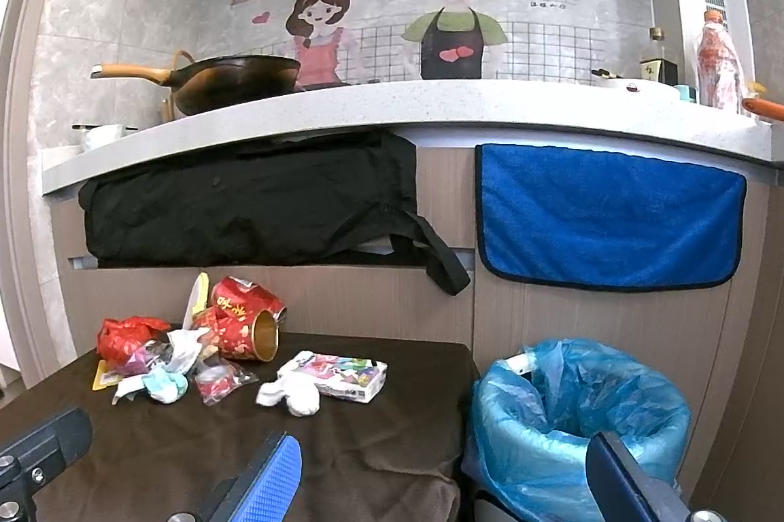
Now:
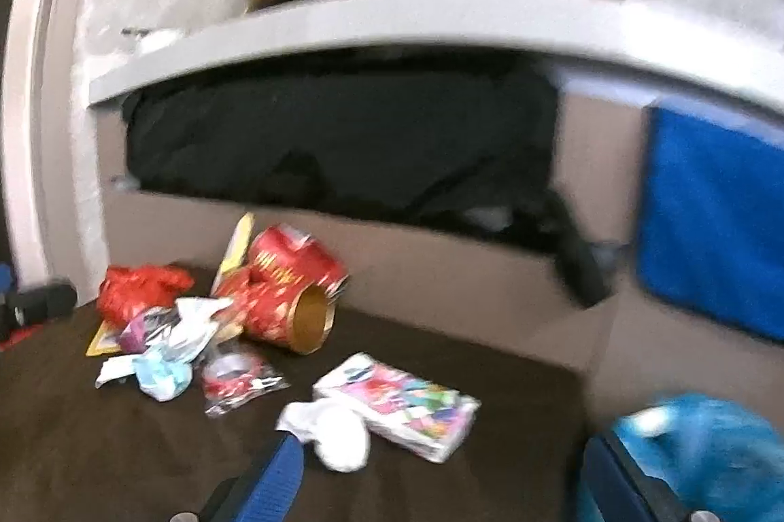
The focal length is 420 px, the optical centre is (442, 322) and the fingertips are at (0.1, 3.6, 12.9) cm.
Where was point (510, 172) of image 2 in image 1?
[388, 212]
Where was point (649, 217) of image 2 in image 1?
[487, 223]
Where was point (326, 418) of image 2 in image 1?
[288, 386]
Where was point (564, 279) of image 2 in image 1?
[436, 279]
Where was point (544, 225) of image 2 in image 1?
[418, 242]
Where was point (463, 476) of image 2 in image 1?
[387, 407]
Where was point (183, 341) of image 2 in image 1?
[182, 354]
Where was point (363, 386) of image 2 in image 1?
[310, 366]
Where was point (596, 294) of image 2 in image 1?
[460, 285]
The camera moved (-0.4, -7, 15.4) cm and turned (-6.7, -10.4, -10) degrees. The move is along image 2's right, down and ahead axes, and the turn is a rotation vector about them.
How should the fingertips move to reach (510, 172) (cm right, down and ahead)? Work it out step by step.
Same point in image 1: (388, 212)
Lens distortion: too large to triangulate
Depth ~ 33.5 cm
Right of the camera ~ 5.8 cm
Down from the camera ~ -12.6 cm
From the fingertips = (right, down, depth) - fingertips = (5.8, -12.6, 33.5) - (0.1, 3.6, 12.9) = (5.7, -16.2, 20.6) cm
Between the fingers? no
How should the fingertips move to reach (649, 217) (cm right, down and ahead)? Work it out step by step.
Same point in image 1: (487, 223)
Lens distortion: too large to triangulate
Depth ~ 30.3 cm
Right of the camera ~ 16.7 cm
Down from the camera ~ -8.5 cm
From the fingertips = (right, down, depth) - fingertips = (16.7, -8.5, 30.3) - (0.1, 3.6, 12.9) = (16.6, -12.1, 17.4) cm
Between the fingers? no
